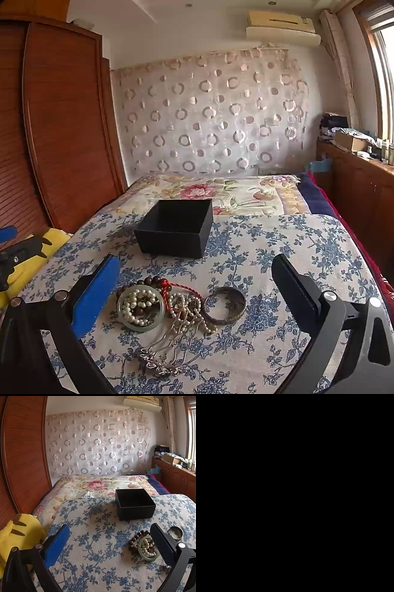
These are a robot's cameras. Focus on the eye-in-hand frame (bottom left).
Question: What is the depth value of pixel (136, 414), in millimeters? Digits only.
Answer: 1565

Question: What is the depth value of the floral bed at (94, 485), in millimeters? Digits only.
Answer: 1320

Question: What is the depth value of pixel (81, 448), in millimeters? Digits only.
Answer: 1970

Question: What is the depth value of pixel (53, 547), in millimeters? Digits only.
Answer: 72

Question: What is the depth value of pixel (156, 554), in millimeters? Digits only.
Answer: 193

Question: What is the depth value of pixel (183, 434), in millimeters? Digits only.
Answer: 1185

